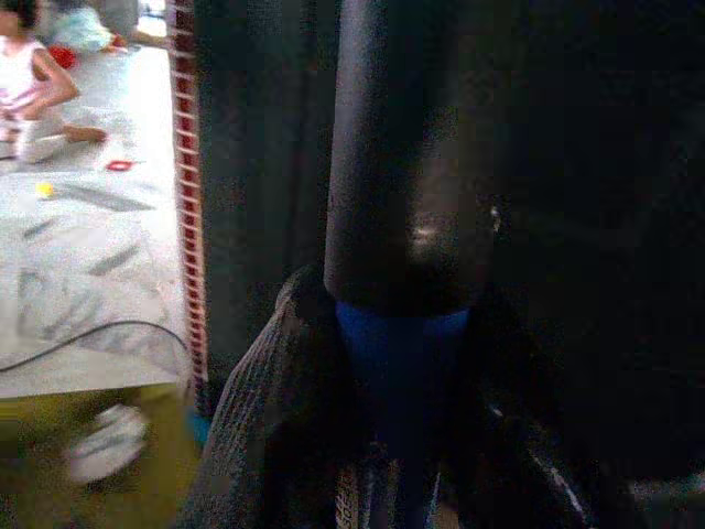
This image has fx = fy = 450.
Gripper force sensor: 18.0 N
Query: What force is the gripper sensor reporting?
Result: 18.0 N
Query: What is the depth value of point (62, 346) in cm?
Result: 93.9 cm or so.
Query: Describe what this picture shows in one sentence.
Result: A dark cylinder with a blue lower part stands close to the camera against a dark background, while a child sits on a bright, pale floor at the left with a few small colourful objects nearby.
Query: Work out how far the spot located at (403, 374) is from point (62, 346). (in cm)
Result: I get 108.4 cm.
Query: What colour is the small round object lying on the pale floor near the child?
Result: The small round object is yellow.
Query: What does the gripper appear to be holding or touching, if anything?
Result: It appears to be around a dark cylindrical object with a blue lower section.
